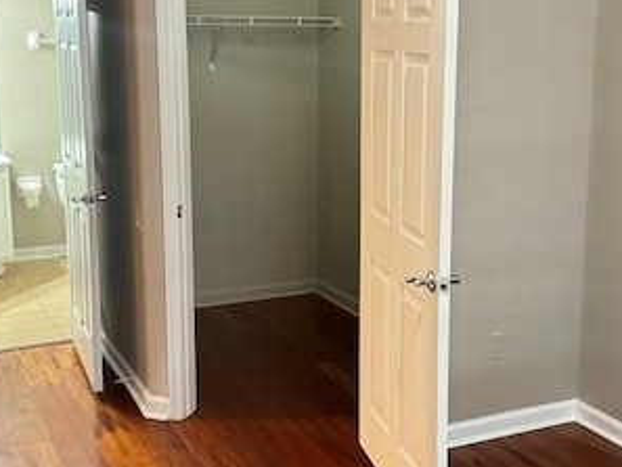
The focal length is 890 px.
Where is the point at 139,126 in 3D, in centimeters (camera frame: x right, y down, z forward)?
(-72, -45, 372)

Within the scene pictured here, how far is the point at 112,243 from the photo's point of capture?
14.5 feet

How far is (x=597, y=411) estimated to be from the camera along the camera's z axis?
3.76 metres

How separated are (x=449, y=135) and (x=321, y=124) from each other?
303 centimetres

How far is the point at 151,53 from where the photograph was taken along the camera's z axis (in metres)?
3.53

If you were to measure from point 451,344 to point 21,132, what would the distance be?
411 centimetres

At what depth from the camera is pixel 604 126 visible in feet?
11.7

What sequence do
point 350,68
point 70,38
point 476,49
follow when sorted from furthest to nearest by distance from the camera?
1. point 350,68
2. point 70,38
3. point 476,49

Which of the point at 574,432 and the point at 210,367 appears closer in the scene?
the point at 574,432

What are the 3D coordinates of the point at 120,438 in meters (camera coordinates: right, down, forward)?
(-0.78, 0.84, 3.73)

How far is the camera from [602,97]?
3.54 metres

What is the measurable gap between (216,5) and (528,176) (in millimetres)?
2501

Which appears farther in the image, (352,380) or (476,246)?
(352,380)

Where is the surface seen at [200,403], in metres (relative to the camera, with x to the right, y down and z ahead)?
(-0.49, 0.76, 4.05)

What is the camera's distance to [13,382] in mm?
4344

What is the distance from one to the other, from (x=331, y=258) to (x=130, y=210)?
1.90m

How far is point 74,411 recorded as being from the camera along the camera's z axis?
13.1 ft

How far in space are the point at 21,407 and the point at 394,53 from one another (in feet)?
7.77

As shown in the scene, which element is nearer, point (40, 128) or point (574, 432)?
point (574, 432)

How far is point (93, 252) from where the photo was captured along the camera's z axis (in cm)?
404

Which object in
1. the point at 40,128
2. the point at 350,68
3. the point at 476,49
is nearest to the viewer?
the point at 476,49

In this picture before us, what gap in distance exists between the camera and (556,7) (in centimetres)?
344

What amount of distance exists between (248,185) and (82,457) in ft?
7.61
